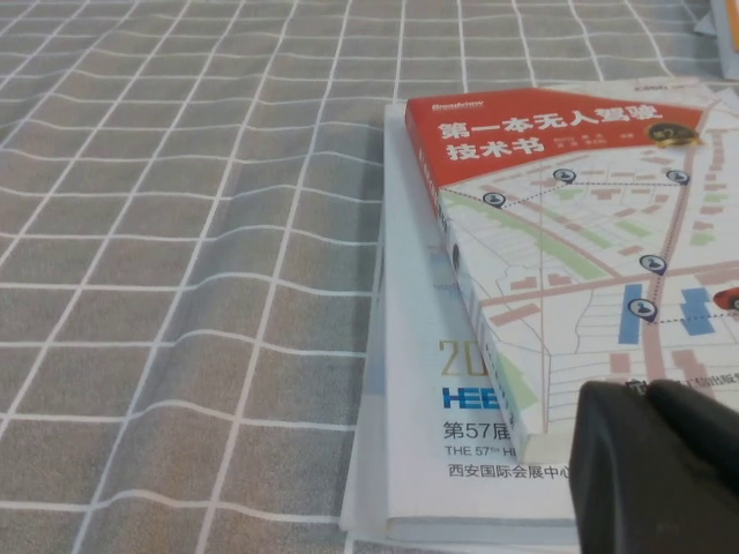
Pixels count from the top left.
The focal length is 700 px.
the red map-cover book at 577,231 further than 62 cm from cam
1. Yes
2. No
2.
What's the range from the camera to point 644,489?
1. 4 cm
2. 8 cm
2.
Depth of point 392,421 from the viewer?
1. 25 cm
2. 37 cm
1.
how far is the red map-cover book at 577,231 from point 661,423 in real life
1. 21 cm
2. 11 cm
3. 41 cm
4. 77 cm
1.
I need to know if point 147,255 is closer than 80 cm to the camera.
1. Yes
2. No
1.
